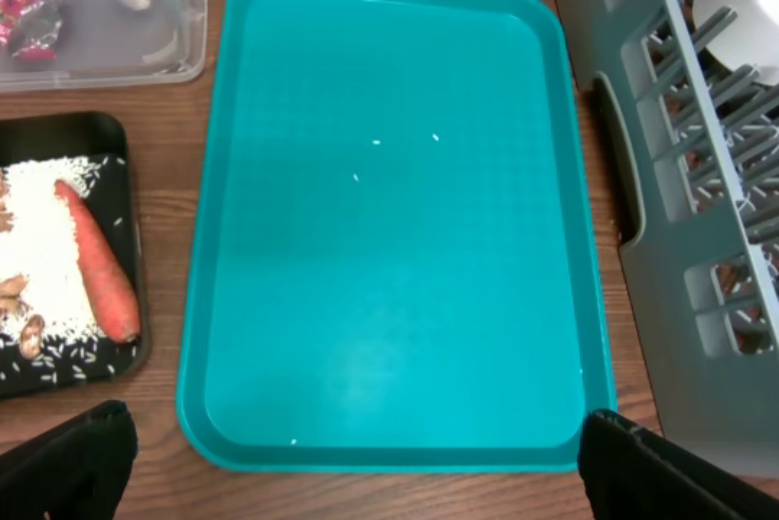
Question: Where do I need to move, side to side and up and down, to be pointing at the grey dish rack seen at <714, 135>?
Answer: 23.3 cm to the right, 1.3 cm up

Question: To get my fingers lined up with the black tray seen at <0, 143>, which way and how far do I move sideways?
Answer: 25.1 cm to the left

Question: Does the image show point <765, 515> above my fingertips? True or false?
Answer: false

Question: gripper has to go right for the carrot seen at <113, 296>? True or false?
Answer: false

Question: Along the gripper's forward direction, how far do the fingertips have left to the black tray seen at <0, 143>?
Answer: 25.7 cm

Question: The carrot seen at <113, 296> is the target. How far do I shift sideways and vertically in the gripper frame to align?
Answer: 15.8 cm to the left, 8.0 cm down

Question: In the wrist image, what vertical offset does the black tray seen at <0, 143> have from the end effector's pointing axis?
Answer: 0.3 cm up

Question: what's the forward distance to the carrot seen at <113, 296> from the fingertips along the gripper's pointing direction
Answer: 18.8 cm

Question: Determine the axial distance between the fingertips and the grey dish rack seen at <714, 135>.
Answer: 23.8 cm

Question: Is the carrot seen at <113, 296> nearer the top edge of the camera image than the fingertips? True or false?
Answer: true

